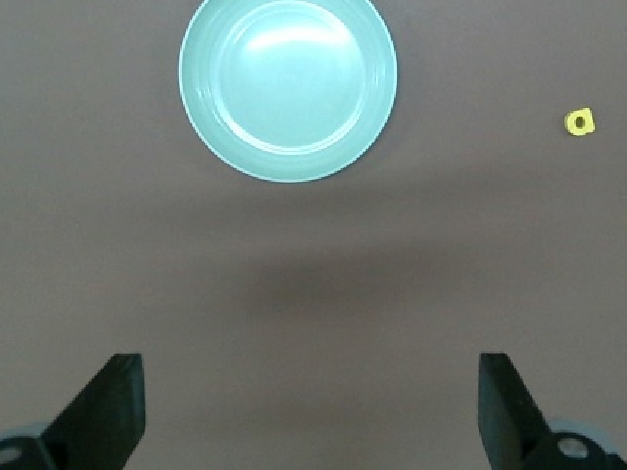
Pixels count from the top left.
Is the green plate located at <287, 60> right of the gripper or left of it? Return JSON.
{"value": "left"}
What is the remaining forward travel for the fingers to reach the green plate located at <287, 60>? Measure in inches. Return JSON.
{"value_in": 14.9}
